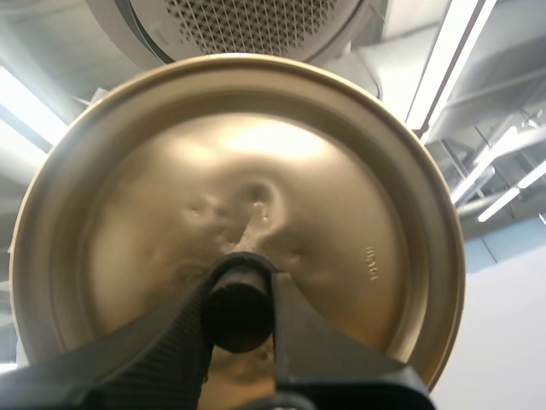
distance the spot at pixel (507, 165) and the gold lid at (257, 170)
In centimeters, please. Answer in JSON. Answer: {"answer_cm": 471.1}
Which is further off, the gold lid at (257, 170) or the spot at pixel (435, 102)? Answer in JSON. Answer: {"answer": "spot at pixel (435, 102)"}
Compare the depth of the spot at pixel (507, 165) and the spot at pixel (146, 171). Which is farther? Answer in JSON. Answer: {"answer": "spot at pixel (507, 165)"}
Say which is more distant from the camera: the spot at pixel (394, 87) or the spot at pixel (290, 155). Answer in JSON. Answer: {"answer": "spot at pixel (394, 87)"}
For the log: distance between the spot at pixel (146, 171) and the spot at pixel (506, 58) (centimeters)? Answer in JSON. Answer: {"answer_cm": 320.5}
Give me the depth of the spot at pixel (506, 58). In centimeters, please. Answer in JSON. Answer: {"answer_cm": 253.8}
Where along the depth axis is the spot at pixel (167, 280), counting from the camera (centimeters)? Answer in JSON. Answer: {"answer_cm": 14.3}
